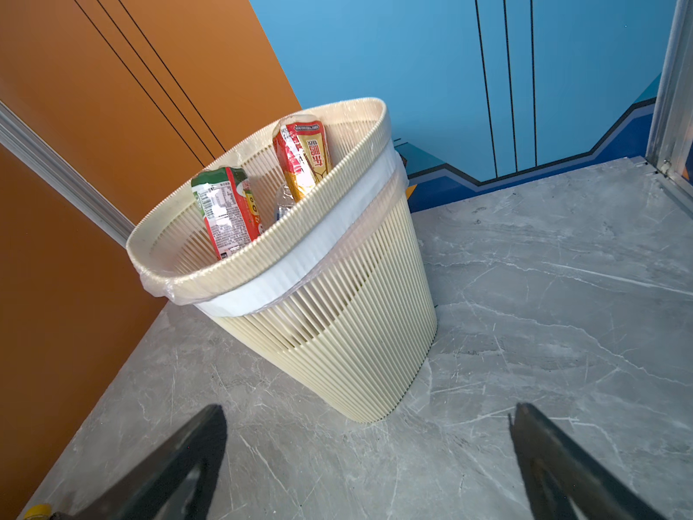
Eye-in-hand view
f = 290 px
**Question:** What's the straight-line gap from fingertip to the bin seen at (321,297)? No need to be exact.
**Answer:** 14 cm

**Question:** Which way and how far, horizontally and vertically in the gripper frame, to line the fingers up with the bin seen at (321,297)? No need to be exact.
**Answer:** 3 cm left, then 5 cm down

